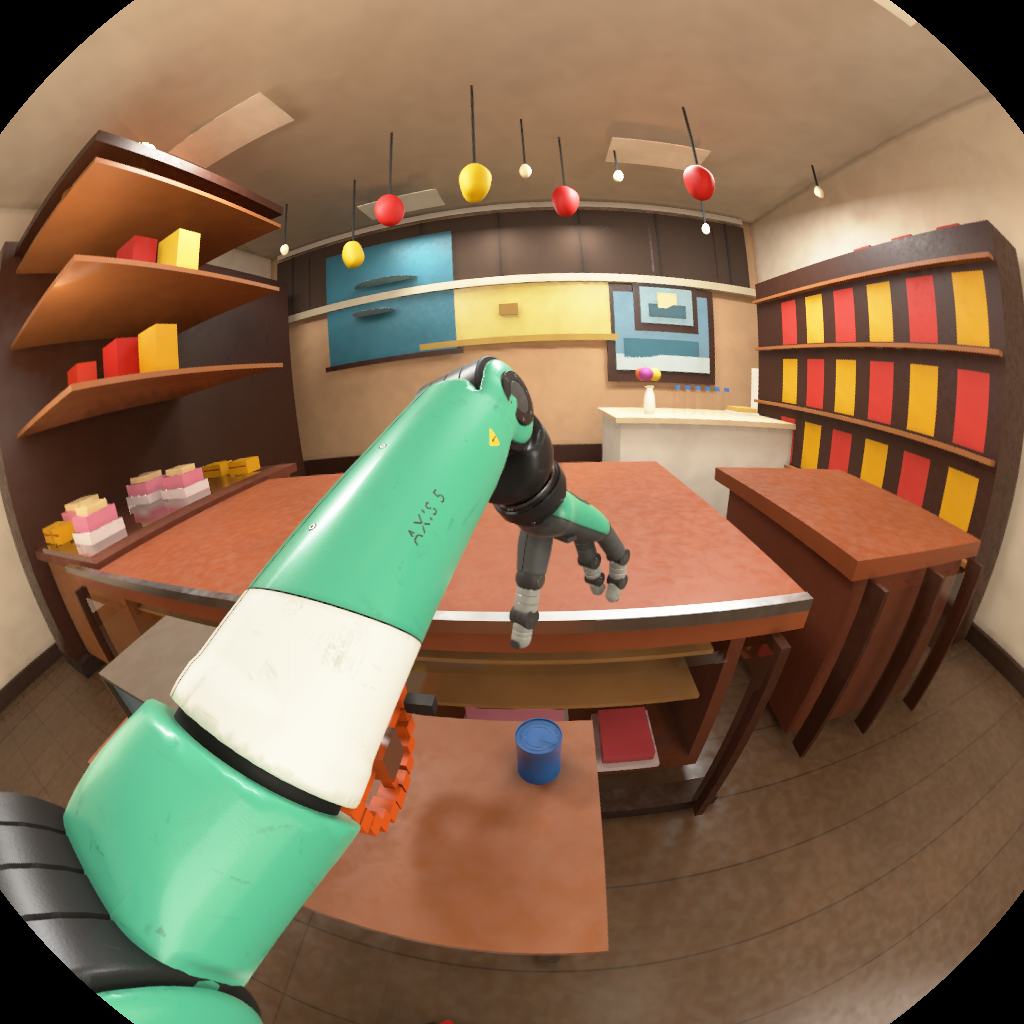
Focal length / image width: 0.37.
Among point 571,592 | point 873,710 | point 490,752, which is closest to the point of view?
point 490,752

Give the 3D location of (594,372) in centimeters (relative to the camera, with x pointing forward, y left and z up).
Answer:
(450.4, -103.0, 174.2)

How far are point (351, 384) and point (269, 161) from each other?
3192 mm

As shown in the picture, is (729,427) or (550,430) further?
(550,430)

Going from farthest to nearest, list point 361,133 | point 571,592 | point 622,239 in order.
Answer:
1. point 622,239
2. point 361,133
3. point 571,592

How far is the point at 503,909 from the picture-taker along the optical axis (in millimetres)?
284

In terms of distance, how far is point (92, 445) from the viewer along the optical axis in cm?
157.4

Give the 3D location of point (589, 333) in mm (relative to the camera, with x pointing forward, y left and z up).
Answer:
(4243, -939, 2162)

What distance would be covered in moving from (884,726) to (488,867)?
1.997 m

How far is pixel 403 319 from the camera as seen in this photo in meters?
4.319

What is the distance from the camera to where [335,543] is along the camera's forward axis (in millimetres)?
129

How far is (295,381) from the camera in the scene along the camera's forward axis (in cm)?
478.3

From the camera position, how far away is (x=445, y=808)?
43.5 cm

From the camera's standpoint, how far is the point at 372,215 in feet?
10.847

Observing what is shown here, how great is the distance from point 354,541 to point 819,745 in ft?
6.433

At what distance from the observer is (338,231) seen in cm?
385.4

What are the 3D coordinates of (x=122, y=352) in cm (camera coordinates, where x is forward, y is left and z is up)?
(116.3, 209.8, 85.9)

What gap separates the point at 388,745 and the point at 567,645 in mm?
466

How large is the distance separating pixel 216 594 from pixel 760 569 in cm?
140.6

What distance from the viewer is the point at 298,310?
14.222ft

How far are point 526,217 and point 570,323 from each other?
1538mm

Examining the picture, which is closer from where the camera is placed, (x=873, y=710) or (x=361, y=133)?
(x=873, y=710)

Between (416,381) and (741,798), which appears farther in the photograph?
(416,381)
